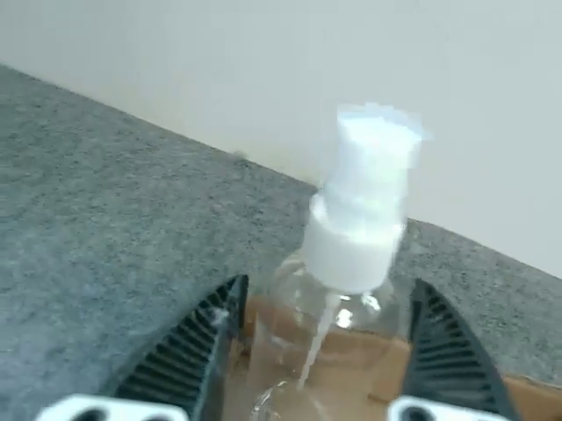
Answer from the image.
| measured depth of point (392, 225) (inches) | 3.5 |
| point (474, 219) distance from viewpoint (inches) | 11.2 |
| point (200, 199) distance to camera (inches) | 11.3 |
